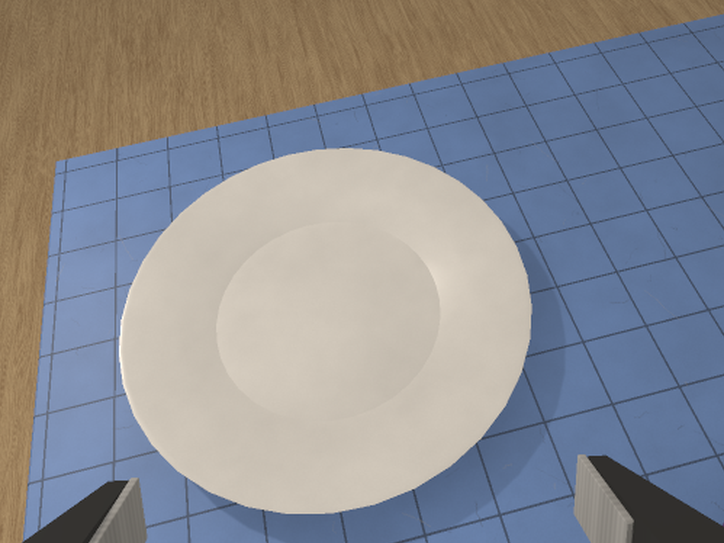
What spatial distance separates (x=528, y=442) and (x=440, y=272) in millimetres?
105

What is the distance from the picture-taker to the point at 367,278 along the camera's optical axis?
1.106 feet

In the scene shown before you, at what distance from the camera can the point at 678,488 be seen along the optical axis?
0.857 feet

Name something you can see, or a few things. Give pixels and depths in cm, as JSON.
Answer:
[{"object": "plate", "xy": [325, 331], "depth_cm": 32.1}]

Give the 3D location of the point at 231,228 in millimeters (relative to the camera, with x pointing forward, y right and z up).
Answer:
(358, -79, 26)

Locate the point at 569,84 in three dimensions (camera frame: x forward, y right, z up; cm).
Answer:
(41.2, 14.9, 13.3)

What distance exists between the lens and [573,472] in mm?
270

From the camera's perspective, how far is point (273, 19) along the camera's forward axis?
5.414 ft

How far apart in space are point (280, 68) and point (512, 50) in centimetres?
60.0

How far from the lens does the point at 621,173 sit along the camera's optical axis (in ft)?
1.195

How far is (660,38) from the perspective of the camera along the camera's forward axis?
42.9cm

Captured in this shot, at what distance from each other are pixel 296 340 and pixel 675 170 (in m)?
0.259

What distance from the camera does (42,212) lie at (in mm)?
1341

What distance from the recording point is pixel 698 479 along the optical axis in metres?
0.262
